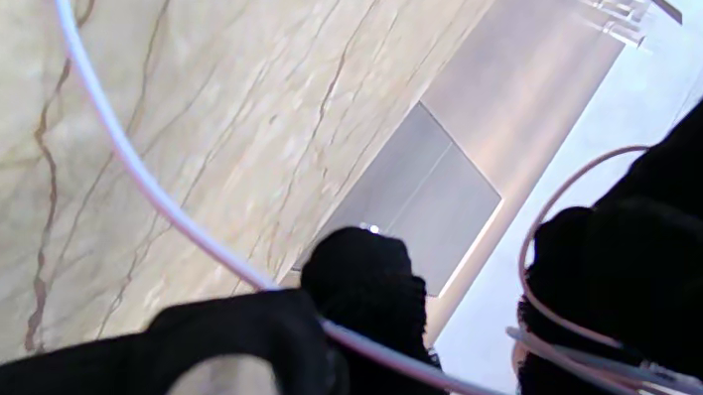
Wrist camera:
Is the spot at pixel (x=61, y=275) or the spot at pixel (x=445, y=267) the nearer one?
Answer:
The spot at pixel (x=61, y=275).
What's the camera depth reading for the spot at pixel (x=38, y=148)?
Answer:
158 millimetres.
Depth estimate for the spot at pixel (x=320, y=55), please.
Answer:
274 millimetres.
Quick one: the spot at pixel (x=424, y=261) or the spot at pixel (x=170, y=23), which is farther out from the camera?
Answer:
The spot at pixel (x=424, y=261).
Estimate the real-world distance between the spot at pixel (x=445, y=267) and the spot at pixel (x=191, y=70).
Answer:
321 millimetres.
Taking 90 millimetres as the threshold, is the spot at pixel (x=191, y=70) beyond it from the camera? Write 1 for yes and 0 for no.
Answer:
1
